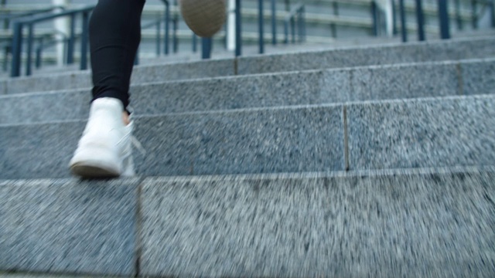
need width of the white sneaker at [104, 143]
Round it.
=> To grasp the white sneaker at [104, 143], the gripper must open about 8 cm.
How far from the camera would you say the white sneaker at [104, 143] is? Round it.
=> The camera depth at the white sneaker at [104, 143] is 109 cm.
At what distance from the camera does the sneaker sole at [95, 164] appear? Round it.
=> The distance from the camera to the sneaker sole at [95, 164] is 108 cm.
